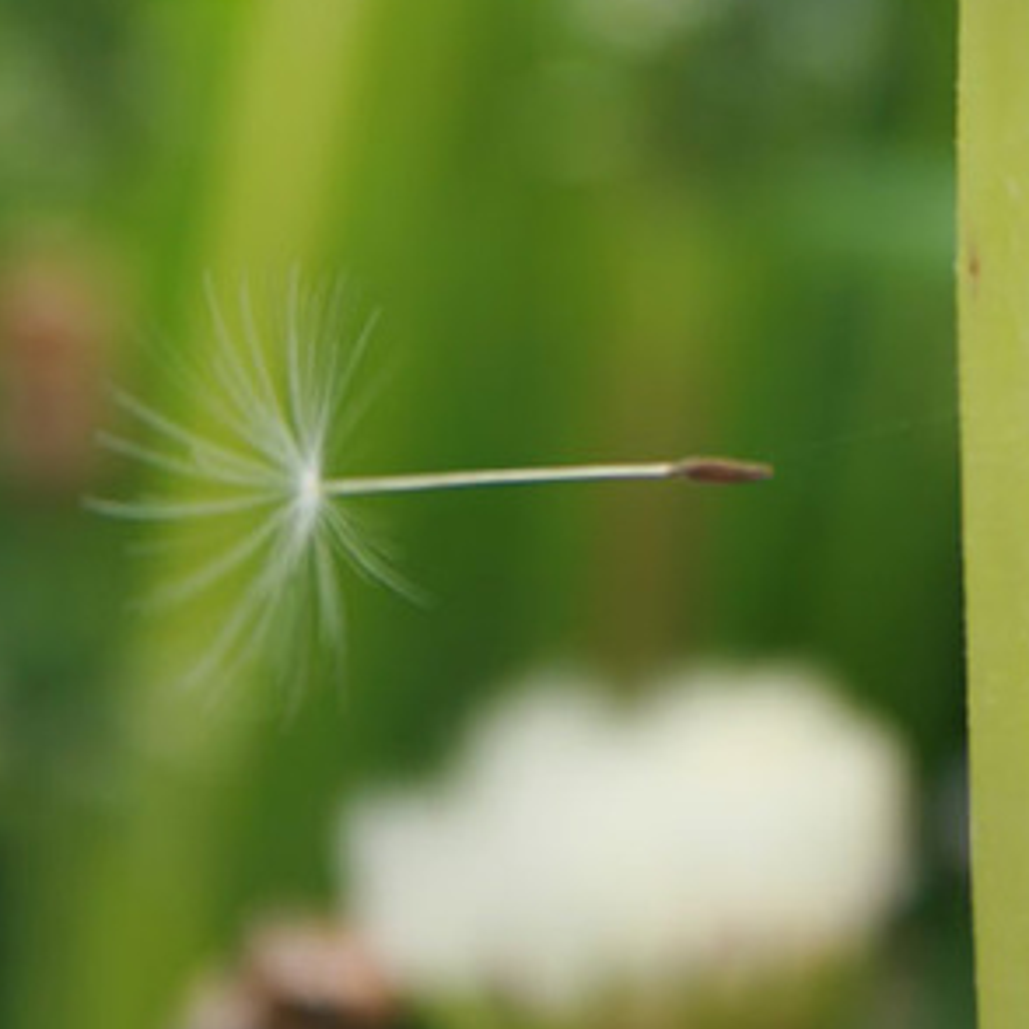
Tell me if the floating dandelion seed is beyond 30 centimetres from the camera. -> no
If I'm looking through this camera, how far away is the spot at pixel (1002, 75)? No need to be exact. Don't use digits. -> thirteen centimetres
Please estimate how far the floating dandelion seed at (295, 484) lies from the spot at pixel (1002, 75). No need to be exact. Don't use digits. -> two centimetres
